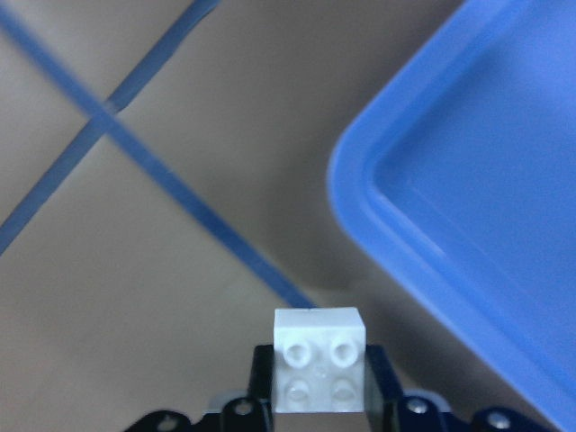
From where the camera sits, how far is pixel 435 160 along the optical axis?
22.1 cm

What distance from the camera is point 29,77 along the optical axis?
0.730ft

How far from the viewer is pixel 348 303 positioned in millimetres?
232

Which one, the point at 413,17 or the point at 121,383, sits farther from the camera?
the point at 121,383

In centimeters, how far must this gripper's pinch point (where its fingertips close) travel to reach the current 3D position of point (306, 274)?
7.5

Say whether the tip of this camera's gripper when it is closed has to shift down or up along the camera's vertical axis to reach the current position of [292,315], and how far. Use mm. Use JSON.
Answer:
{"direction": "up", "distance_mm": 19}

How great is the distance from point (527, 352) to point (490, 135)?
0.395 ft

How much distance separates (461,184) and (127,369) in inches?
8.39

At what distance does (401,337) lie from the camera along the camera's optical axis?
0.766ft

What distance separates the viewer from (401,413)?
11.0cm

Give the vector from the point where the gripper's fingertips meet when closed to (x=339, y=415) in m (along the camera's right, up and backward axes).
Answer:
(0.016, -0.056, -0.080)

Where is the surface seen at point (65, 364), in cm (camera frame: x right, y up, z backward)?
(-13.0, -8.5, -24.1)

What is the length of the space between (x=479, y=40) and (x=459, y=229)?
0.097 meters

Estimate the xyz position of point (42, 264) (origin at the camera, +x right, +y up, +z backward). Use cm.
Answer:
(-13.9, -2.6, -23.4)

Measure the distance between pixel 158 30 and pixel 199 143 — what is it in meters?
0.062

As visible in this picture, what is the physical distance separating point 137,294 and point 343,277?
11.6cm

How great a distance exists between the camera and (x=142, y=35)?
0.219m

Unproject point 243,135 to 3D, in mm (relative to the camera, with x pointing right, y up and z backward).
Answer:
(-25, 44, -223)

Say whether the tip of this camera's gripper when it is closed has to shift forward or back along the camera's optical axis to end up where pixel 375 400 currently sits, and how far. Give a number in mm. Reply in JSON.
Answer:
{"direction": "back", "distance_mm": 30}

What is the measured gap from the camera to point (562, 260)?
0.740 ft

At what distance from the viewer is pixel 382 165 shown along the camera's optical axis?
221 millimetres

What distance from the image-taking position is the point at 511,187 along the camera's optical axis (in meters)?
0.222

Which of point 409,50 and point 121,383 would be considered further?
point 121,383

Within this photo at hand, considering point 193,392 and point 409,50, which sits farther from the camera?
point 193,392

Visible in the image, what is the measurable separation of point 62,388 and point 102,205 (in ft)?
0.363
